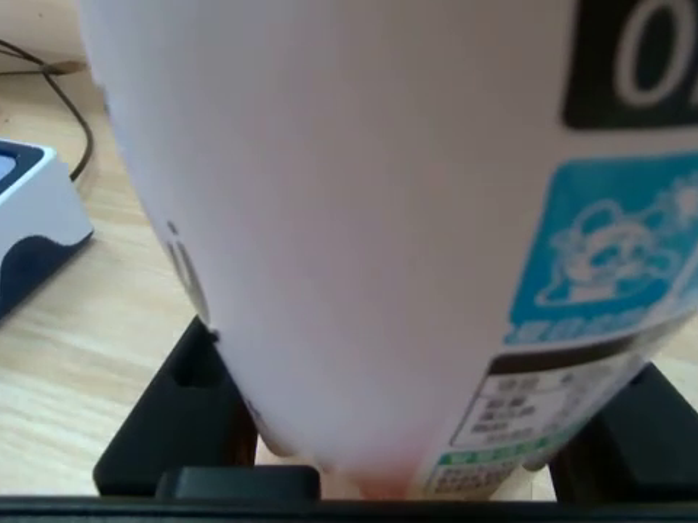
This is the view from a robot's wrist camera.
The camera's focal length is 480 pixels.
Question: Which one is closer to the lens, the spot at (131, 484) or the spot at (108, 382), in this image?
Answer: the spot at (131, 484)

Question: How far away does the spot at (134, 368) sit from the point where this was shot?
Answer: 257 mm

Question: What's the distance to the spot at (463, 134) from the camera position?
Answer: 37 mm

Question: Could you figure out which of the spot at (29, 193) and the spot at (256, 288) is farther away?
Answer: the spot at (29, 193)

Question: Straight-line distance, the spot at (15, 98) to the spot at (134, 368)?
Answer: 421 mm

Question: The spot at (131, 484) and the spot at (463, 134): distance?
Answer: 63 mm

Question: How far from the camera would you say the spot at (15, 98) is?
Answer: 512 mm

